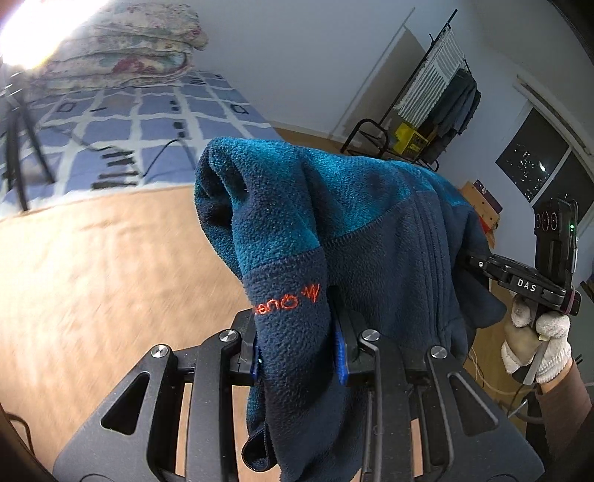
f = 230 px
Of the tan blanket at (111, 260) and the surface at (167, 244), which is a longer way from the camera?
the surface at (167, 244)

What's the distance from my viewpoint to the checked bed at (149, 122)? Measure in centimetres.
about 44.2 centimetres

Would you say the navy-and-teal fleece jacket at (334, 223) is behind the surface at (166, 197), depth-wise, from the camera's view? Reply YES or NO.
NO

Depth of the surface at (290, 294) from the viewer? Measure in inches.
about 3.1 inches

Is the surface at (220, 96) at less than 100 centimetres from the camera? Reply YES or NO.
YES

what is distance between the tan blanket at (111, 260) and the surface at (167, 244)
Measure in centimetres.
about 8.0 centimetres

